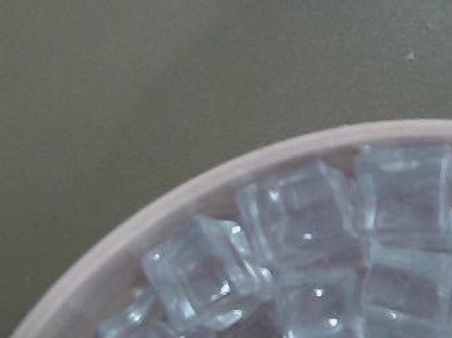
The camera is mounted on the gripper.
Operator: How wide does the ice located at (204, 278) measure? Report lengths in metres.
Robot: Around 0.025 metres across.
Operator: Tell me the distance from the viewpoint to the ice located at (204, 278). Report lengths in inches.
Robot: Depth: 6.2 inches.
